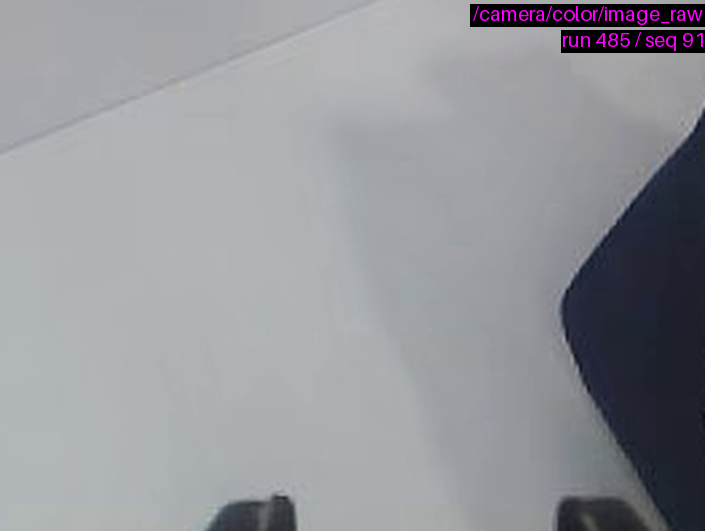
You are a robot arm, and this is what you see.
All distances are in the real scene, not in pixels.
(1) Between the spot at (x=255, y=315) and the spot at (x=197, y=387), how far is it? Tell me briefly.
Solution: 4.2 cm
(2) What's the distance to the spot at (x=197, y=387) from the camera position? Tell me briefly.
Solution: Roughly 52.9 cm.
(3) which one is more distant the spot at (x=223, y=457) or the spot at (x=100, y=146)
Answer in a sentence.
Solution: The spot at (x=100, y=146) lies farther out.
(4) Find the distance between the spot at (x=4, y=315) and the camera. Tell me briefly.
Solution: Roughly 55.2 cm.
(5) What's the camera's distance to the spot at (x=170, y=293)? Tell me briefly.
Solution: 55.9 cm, roughly.
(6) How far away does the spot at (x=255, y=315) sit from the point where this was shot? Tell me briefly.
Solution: Close to 55.2 cm.
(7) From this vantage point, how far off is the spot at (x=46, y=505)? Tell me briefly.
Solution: 49.6 cm from the camera.
